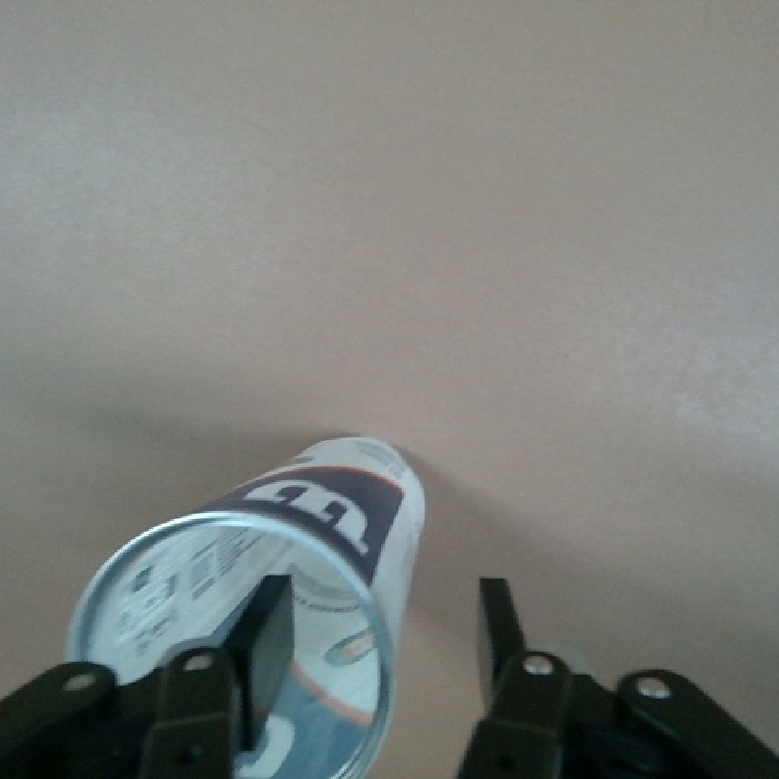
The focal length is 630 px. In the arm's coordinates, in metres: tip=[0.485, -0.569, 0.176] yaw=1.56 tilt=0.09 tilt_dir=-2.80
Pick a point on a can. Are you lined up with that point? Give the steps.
Can: pixel (333, 520)
Spot straight below the gripper: (384, 634)
Error right in the picture ≈ -0.015 m
Error up in the picture ≈ 0.027 m
Picture right, in the arm's axes = (cos(yaw), sin(yaw)) = (cos(1.56), sin(1.56)) = (0.011, 1.000)
Picture up, in the arm's axes = (-sin(yaw), cos(yaw)) = (-1.000, 0.011)
Move = error right · picture right + error up · picture up = -0.015 · (0.011, 1.000) + 0.027 · (-1.000, 0.011) = (-0.027, -0.015) m
Target = tip + move = (0.485, -0.569) + (-0.027, -0.015) = (0.458, -0.584) m
Distance to move = √((-0.027)² + (-0.015)²) = 0.031 m
Lined up (within 0.02 m)? 0.031 ≥ 0.02, so no
